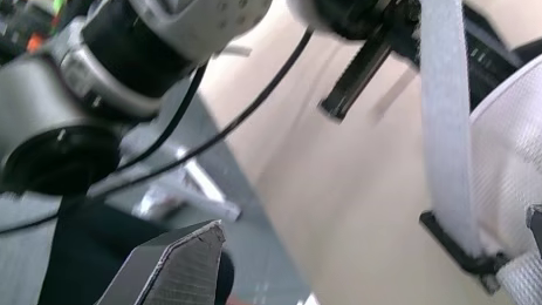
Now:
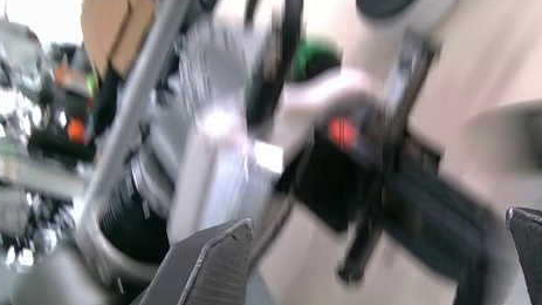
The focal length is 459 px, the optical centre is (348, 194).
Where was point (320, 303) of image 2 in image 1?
[301, 166]
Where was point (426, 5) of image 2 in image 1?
out of view
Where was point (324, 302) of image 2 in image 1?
[306, 165]
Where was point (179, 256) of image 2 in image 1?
on the gripper
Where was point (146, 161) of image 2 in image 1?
out of view
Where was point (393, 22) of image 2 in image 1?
out of view
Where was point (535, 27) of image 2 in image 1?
out of view
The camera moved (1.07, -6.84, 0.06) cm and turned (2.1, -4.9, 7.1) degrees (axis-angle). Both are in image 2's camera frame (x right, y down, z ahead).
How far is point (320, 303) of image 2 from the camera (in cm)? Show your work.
In image 1: (301, 166)
Lens distortion: small
Without the rotation = (301, 166) rotated by (-2.1, 4.9, -7.1) degrees = (338, 186)
Parallax in y = 186 - 303 = -117 px
Pixels from centre = 186 - 194 = -8 px
Depth = (focal length * move down - pixels from centre * move ahead) / parallax = (459 * (-6.84) - (-8) * 0.06) / (-117) = (-3139.56 - (-0.48)) / (-117) = -3139.08 / (-117) = 26.8 cm
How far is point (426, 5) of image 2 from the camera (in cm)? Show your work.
In image 1: out of view, so can't triangulate
Depth: about 25.9 cm
